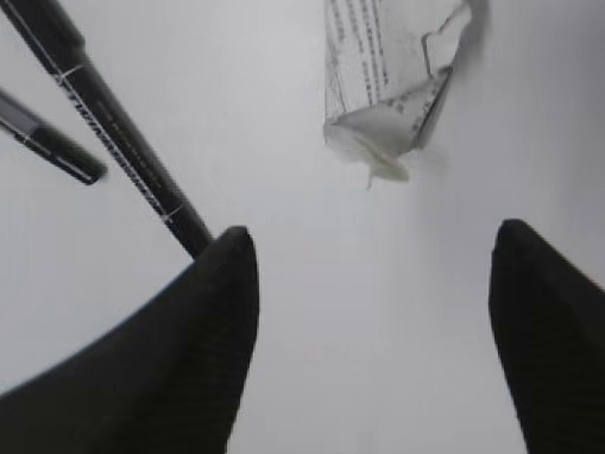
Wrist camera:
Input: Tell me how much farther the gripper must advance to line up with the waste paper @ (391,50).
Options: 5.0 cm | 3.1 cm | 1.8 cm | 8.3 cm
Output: 8.3 cm
